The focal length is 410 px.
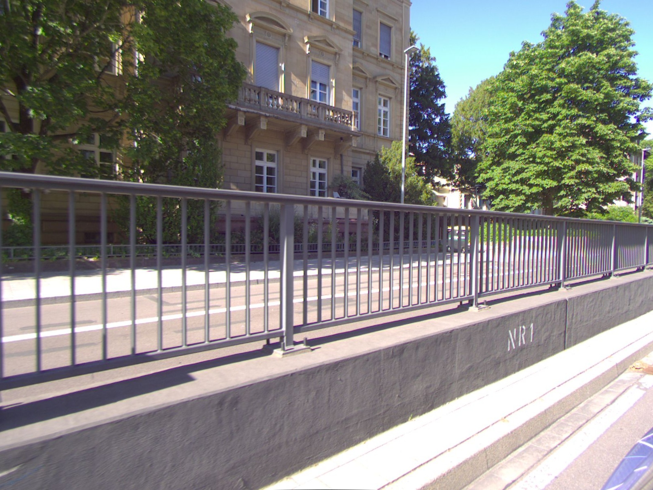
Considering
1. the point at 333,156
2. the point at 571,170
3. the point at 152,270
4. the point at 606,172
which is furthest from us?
the point at 606,172

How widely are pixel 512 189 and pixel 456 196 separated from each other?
19.1 metres

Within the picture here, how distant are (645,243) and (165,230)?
10.2 metres

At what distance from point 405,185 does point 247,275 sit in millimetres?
12178

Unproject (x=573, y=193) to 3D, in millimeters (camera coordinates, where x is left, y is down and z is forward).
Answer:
(-14398, -2896, 23606)

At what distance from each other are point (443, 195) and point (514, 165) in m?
20.6

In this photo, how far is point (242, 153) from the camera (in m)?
16.4

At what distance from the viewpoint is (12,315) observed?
6057mm

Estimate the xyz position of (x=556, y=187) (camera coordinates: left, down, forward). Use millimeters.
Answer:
(-14822, -3589, 26114)

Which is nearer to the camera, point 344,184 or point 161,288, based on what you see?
point 161,288

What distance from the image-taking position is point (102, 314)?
6183 mm

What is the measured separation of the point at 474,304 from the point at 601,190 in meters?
20.9

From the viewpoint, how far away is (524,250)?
4976 mm

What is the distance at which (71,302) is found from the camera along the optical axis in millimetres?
6930

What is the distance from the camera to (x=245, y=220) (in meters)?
14.3

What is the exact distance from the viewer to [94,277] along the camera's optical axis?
8.92 meters

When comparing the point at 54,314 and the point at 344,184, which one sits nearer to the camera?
the point at 54,314

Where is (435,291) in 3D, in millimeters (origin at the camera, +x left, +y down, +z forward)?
(-2363, 974, 8786)

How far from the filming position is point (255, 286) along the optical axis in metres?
9.13

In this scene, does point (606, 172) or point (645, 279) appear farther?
point (606, 172)

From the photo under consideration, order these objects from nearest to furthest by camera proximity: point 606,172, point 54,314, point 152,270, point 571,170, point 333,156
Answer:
1. point 54,314
2. point 152,270
3. point 333,156
4. point 571,170
5. point 606,172

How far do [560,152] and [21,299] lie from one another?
25395 millimetres

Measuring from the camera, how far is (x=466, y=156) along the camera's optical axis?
3772cm
